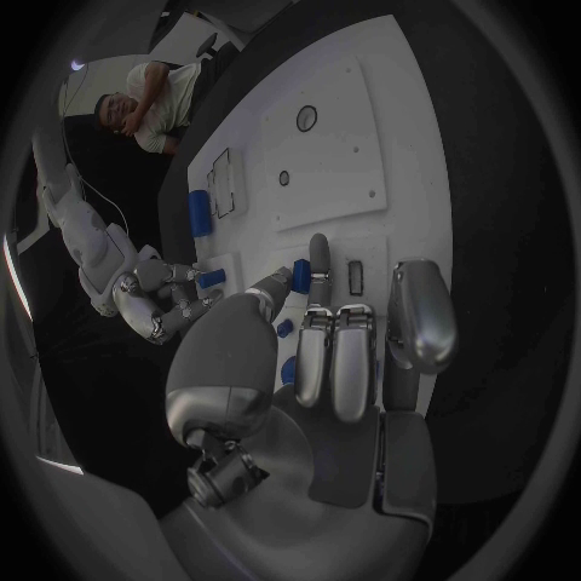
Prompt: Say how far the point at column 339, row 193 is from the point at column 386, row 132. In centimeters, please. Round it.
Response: 5 centimeters.

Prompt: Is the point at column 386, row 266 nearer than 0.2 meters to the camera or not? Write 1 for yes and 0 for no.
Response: 1

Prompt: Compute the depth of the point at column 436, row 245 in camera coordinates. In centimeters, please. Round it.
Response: 9 centimeters.

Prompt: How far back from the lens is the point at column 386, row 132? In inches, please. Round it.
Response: 4 inches.

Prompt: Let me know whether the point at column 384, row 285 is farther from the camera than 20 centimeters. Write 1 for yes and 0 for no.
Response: 0

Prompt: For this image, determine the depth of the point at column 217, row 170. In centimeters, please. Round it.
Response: 18 centimeters.

